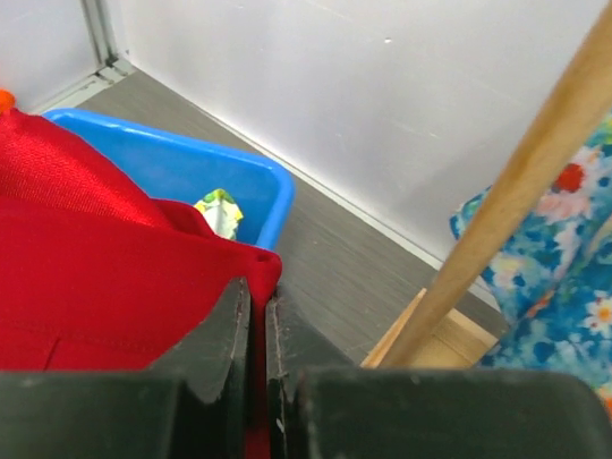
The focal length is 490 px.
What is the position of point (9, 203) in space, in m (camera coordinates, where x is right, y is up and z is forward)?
(-0.098, 0.009, 0.154)

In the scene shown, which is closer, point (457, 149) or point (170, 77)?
point (457, 149)

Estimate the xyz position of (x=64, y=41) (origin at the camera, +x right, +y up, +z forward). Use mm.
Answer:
(-387, 301, 752)

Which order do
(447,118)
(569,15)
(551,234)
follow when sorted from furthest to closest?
(447,118) → (569,15) → (551,234)

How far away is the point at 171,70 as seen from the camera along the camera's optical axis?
2.469ft

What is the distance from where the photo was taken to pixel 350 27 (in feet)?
1.688

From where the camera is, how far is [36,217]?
0.154m

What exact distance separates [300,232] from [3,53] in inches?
20.06

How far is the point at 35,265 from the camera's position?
0.504 ft

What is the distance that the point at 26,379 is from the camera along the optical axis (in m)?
0.033

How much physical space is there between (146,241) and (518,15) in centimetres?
38.9

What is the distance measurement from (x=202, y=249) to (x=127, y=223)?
2.6cm

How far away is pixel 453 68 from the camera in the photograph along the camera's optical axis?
1.558ft

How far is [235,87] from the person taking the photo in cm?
68.4

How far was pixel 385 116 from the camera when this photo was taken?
560 mm

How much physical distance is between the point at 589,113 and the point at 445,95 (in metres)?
0.365

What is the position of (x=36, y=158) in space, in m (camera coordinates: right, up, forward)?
(-0.087, 0.023, 0.152)

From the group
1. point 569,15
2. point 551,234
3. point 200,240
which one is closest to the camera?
point 200,240

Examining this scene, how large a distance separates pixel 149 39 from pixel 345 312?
1.668 feet

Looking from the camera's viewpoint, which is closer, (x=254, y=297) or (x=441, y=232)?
(x=254, y=297)

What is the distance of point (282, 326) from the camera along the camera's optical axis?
0.336 ft

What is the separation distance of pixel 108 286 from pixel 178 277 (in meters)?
0.024

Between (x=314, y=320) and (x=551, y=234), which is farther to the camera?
(x=314, y=320)
